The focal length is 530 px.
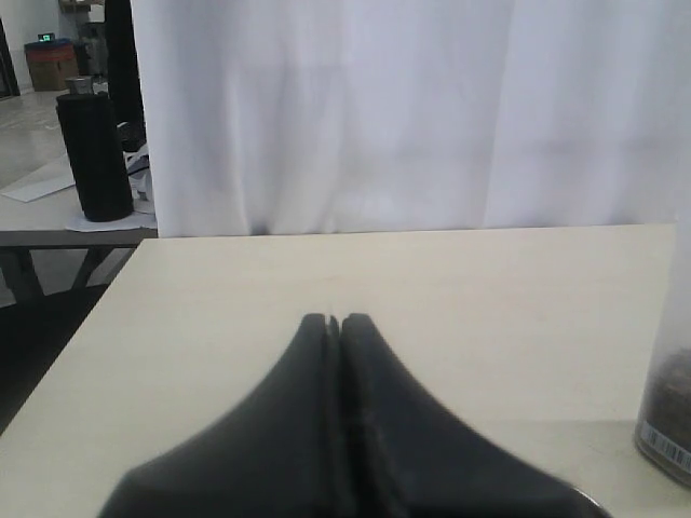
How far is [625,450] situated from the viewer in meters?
0.367

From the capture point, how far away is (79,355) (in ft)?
1.532

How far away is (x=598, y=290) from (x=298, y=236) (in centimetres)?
35.3

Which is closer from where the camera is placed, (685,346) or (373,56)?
(685,346)

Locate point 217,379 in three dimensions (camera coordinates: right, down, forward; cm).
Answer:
(-10.3, 11.8, 43.6)

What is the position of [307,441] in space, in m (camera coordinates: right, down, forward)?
(-0.004, 0.025, 0.066)

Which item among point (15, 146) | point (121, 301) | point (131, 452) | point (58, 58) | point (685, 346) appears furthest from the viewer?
point (58, 58)

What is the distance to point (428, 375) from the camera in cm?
44.0

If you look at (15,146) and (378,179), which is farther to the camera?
(15,146)

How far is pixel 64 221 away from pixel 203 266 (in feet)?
0.865

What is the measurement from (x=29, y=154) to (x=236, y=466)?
3279 millimetres

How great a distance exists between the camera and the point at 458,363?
17.87 inches

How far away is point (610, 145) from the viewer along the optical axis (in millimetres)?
650

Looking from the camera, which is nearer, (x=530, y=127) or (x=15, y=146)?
(x=530, y=127)

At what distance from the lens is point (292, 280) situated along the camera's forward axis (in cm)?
58.6

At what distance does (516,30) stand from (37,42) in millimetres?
4562

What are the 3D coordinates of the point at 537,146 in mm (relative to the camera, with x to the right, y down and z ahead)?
(234, -107, 646)

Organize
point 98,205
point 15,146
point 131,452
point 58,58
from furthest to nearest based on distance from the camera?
point 58,58 > point 15,146 > point 98,205 > point 131,452

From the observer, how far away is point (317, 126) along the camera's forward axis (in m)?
0.623

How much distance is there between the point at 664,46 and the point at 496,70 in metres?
0.189

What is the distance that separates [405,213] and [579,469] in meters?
0.383

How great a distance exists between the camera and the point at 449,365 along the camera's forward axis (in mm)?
451

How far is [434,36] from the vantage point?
582mm
